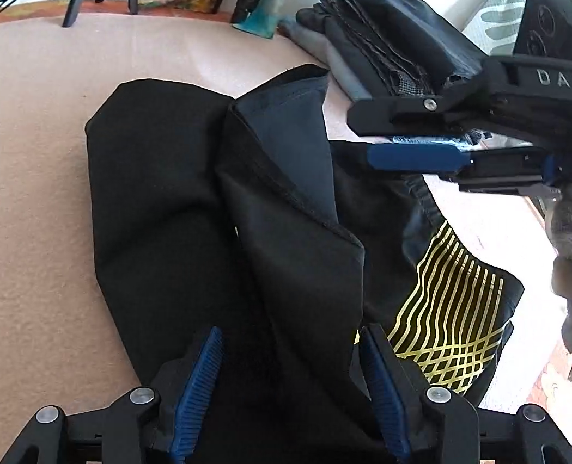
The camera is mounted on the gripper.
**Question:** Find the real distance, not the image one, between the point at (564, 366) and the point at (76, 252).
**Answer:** 0.435 metres

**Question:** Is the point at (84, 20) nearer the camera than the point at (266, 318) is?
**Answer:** no

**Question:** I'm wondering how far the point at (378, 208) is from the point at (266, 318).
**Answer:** 0.120 metres

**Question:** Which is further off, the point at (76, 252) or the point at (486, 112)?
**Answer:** the point at (76, 252)

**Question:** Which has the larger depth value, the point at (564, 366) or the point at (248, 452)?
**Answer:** the point at (564, 366)

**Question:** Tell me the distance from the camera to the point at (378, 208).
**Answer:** 0.216 metres

